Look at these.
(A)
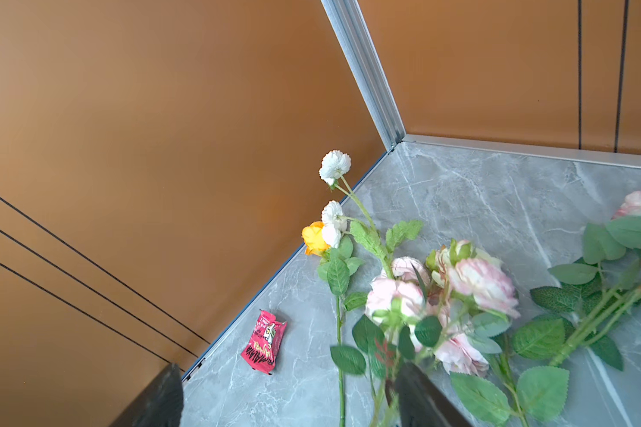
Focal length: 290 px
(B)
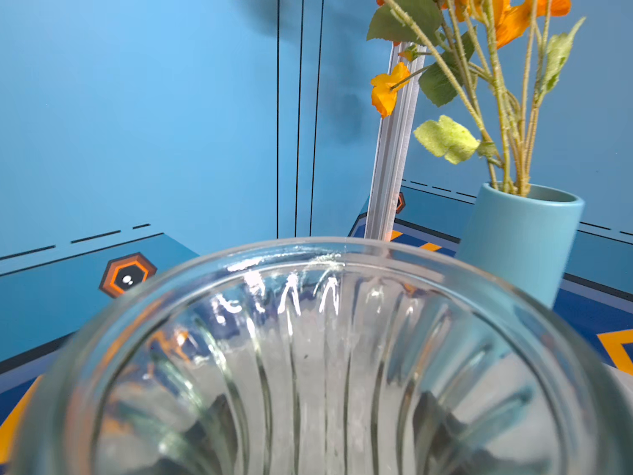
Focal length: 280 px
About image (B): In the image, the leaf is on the right.
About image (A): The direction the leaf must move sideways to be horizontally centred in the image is left.
